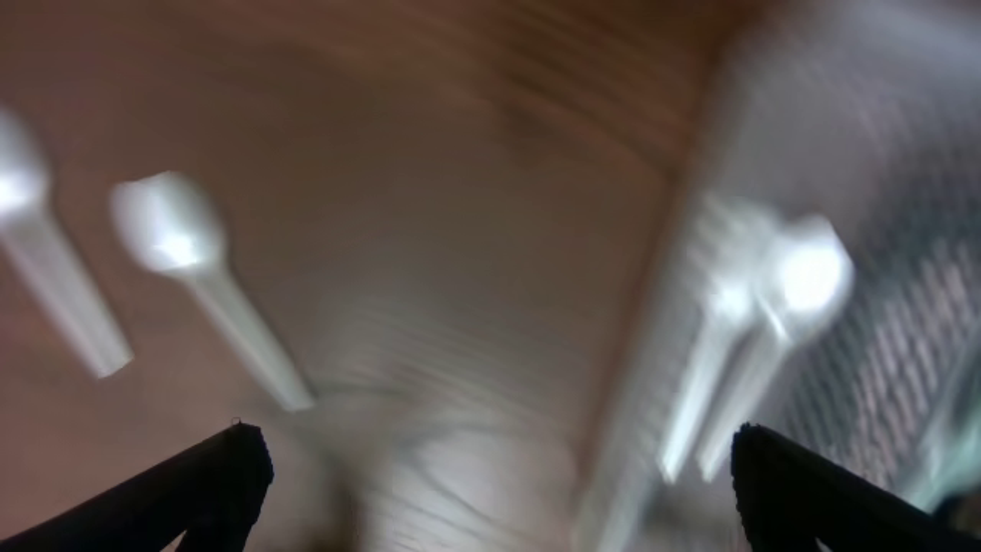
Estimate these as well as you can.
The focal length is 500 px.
Operator: Is the white utensil handle @ [212, 284]'s width under 0.4 inches?
Robot: No.
Operator: What is the true length of the white utensil handle @ [212, 284], not its size in pixels? Reply in plain English.
Robot: I'd say 4.1 inches.
